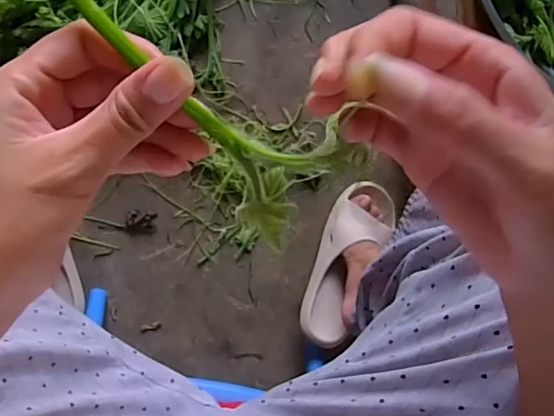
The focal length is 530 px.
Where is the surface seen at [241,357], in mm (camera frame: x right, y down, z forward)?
(-51, 235, 813)

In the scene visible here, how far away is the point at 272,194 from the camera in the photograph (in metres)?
0.214

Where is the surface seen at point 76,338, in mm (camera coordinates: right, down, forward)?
(-170, 113, 420)

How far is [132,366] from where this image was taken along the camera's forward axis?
18.28 inches

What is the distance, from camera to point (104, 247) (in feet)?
2.437

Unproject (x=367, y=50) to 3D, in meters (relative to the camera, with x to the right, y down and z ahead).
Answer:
(0.031, -0.049, 0.162)

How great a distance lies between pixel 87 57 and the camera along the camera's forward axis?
0.183 meters

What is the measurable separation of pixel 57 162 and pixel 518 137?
0.150 metres

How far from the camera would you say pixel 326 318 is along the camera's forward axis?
0.729 m

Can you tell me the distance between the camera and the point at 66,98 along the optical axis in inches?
7.58

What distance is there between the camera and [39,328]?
0.390m

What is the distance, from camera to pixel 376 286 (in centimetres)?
61.2

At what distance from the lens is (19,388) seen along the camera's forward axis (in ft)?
1.094
